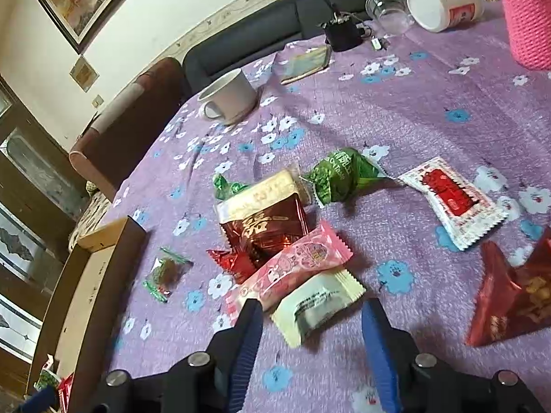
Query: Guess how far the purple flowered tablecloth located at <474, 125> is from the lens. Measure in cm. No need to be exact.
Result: I'd say 19 centimeters.
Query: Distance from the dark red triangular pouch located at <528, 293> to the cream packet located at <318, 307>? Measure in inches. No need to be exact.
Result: 4 inches or so.
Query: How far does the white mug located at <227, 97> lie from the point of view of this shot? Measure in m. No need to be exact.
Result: Somewhere near 0.37 meters.
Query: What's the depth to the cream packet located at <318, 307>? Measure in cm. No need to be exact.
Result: Estimated at 15 centimeters.
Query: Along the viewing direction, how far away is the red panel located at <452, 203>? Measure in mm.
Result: That's 156 millimeters.
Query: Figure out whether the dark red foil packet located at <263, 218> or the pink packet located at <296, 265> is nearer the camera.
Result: The closer one is the pink packet.
